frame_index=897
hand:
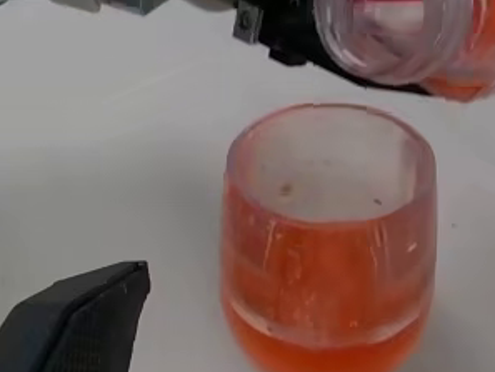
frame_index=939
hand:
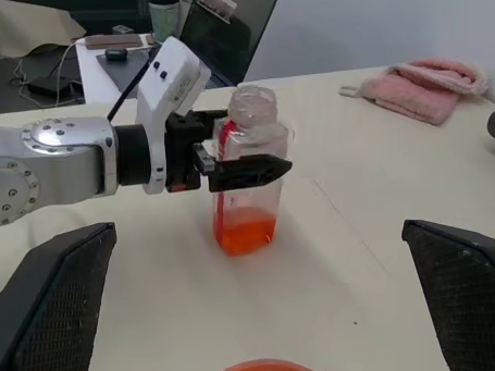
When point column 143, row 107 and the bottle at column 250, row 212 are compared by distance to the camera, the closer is point column 143, row 107.
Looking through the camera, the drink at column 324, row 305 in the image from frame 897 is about 18 centimetres away.
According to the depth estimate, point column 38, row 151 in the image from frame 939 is 27 centimetres from the camera.
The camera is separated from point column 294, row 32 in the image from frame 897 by 22 centimetres.
